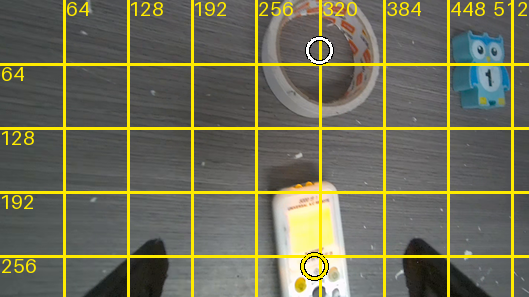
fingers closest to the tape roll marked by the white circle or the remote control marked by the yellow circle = the remote control
